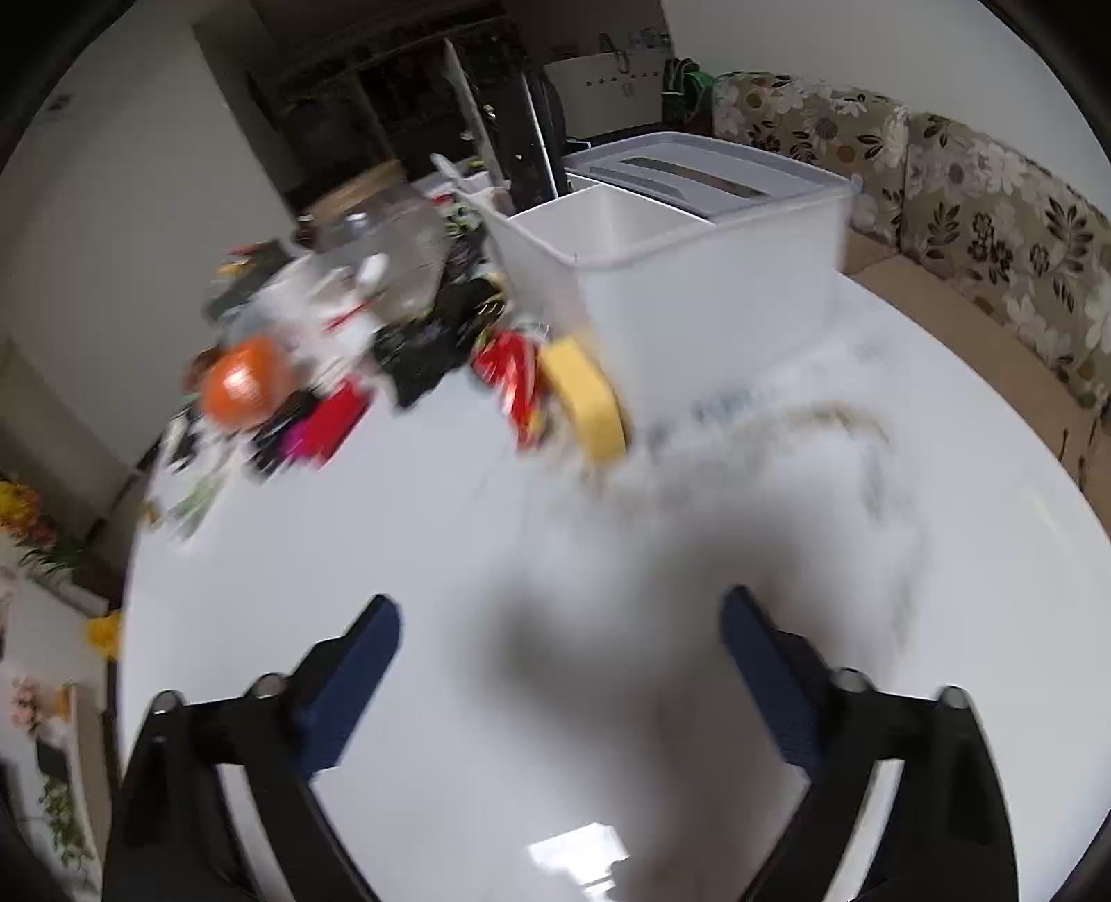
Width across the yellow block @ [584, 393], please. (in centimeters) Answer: Around 2.2 cm.
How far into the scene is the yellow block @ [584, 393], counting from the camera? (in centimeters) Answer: Around 18.5 cm.
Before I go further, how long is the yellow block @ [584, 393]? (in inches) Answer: Around 2.5 in.
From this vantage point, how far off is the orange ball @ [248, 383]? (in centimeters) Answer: Around 30.2 cm.
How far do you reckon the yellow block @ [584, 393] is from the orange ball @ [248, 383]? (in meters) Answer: Around 0.317 m.
